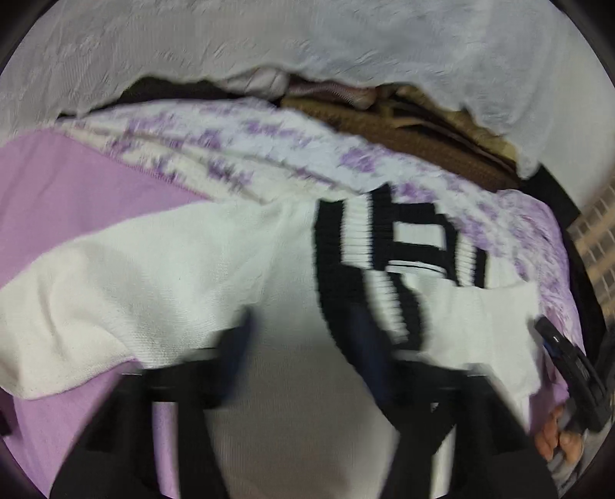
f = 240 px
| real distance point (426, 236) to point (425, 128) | 12.6 in |
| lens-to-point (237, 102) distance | 12.1 in |
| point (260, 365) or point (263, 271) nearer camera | Point (260, 365) |
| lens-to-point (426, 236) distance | 7.7 in |
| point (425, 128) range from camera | 14.8 in |
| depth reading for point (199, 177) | 7.7 in |
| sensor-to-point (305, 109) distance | 13.3 in |
